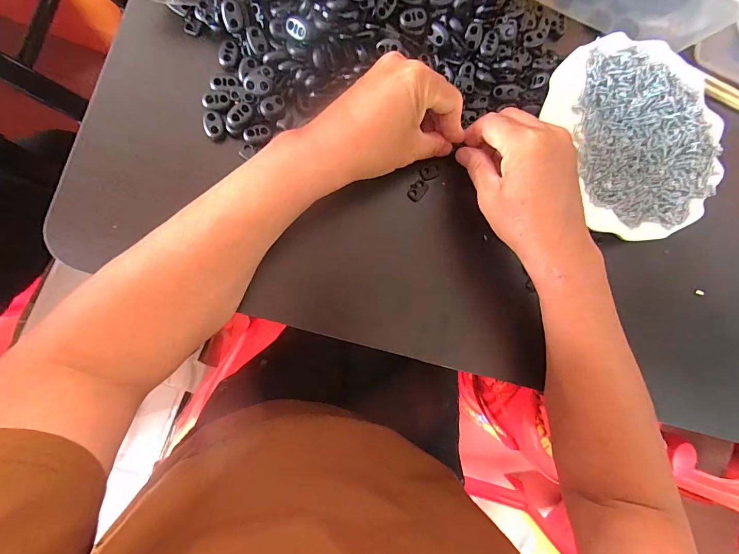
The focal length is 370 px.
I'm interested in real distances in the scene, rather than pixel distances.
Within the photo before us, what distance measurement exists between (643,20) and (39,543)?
1.928 ft

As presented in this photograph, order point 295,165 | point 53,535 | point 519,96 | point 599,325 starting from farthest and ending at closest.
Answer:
point 519,96 → point 599,325 → point 295,165 → point 53,535

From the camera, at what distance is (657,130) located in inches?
13.39

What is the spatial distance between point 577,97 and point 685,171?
4.69 inches

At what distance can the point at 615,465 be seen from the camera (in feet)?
0.86

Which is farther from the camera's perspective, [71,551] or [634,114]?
[634,114]

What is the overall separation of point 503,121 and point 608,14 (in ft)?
0.74

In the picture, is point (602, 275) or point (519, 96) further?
point (519, 96)

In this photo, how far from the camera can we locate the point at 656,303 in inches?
16.43

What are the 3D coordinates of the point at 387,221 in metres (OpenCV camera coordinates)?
(0.017, -0.053, 0.353)

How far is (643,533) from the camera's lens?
0.24 meters

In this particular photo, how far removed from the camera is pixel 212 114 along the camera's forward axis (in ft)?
0.93

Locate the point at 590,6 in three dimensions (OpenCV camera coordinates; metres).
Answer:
(0.215, -0.264, 0.361)

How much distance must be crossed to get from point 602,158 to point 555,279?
0.17 metres

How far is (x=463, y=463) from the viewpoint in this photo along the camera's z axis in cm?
120.2

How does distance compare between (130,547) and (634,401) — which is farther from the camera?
(634,401)

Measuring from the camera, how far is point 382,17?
293 millimetres

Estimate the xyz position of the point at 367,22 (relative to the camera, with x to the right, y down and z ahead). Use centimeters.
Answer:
(-0.2, -20.1, 29.2)

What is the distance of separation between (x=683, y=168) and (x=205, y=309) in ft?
1.39

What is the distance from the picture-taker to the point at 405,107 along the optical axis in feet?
0.80

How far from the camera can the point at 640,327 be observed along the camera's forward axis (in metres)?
0.43

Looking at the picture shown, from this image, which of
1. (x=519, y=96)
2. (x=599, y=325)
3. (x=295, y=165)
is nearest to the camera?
(x=295, y=165)

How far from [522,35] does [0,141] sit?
46.4 centimetres
